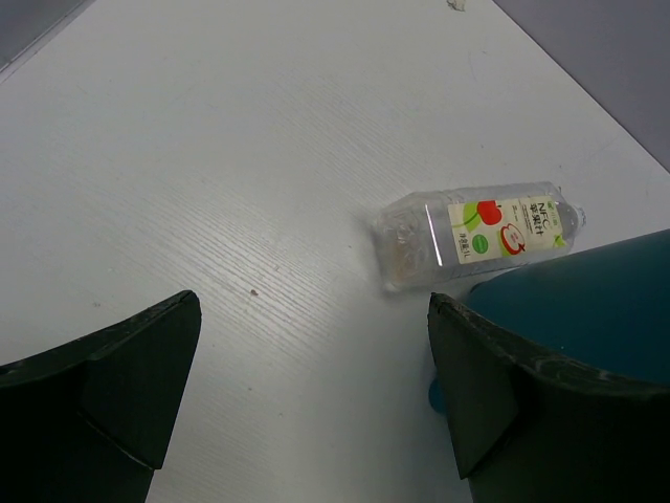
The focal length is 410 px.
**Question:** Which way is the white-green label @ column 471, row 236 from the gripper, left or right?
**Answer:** right

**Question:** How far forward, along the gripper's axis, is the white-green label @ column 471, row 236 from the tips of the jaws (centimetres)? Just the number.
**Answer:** 15

